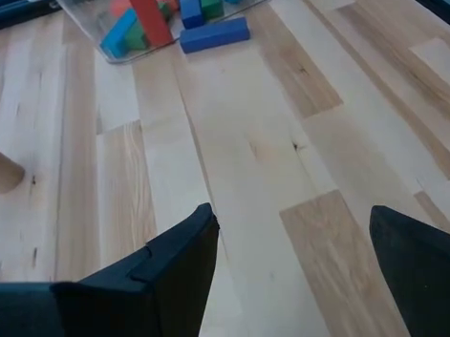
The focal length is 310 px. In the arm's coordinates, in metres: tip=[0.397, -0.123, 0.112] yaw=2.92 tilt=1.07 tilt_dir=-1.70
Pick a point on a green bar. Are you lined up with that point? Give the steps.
Green bar: at (212, 8)
Where the gripper would land if lowered vertically: (312, 306)
Offset right in the picture ≈ -0.082 m
Offset up in the picture ≈ 0.329 m
Picture right, in the arm's axes = (cos(yaw), sin(yaw)) = (cos(2.92), sin(2.92)) = (-0.976, 0.220)
Picture up, in the arm's axes = (-sin(yaw), cos(yaw)) = (-0.220, -0.976)
Move = offset right * picture right + offset up * picture up = -0.082 * (-0.976, 0.220) + 0.329 * (-0.220, -0.976) = (0.008, -0.339) m
New position = tip + move = (0.397, -0.123) + (0.008, -0.339) = (0.405, -0.462) m
Length of the move = sqrt(0.008^2 + (-0.339)^2) = 0.339 m
Lined up (within 0.02 m)? 0.339 >= 0.02, so no
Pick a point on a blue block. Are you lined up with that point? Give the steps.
Blue block: at (227, 31)
Where the gripper would land if lowered vertically: (312, 306)
Offset right in the picture ≈ -0.061 m
Offset up in the picture ≈ 0.272 m
Picture right, in the arm's axes = (cos(yaw), sin(yaw)) = (cos(2.92), sin(2.92)) = (-0.976, 0.220)
Picture up, in the arm's axes = (-sin(yaw), cos(yaw)) = (-0.220, -0.976)
Move = offset right * picture right + offset up * picture up = -0.061 * (-0.976, 0.220) + 0.272 * (-0.220, -0.976) = (0.000, -0.279) m
New position = tip + move = (0.397, -0.123) + (0.000, -0.279) = (0.397, -0.402) m
Length of the move = sqrt(0.000^2 + (-0.279)^2) = 0.279 m
Lined up (within 0.02 m)? 0.279 >= 0.02, so no
